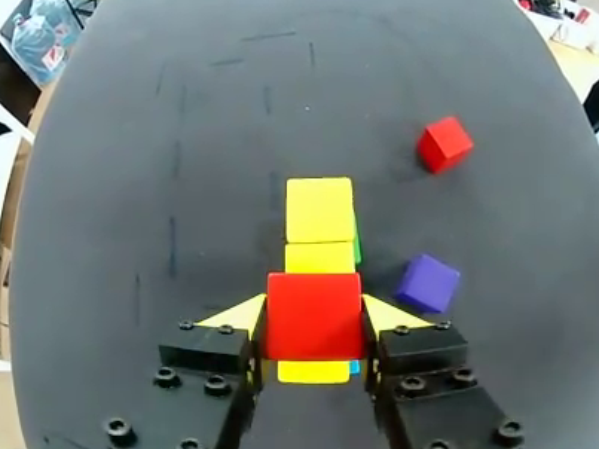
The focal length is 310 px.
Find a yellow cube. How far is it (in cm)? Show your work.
Location: (320, 211)
Opposite edges: (286, 211), (353, 209)
Apparent size = √((353 - 286)² + (211 - 209)²) = 67 px
Physical size ≈ 3.0 cm
Depth = focal length · physical size / apparent size = 310 · 3.0 / 67 = 13.9 cm
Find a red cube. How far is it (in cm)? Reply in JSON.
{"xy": [445, 143], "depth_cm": 22.4}
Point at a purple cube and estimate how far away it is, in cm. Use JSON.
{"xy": [428, 284], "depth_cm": 18.3}
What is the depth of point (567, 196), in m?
0.237
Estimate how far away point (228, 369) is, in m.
0.068
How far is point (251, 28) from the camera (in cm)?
32.1
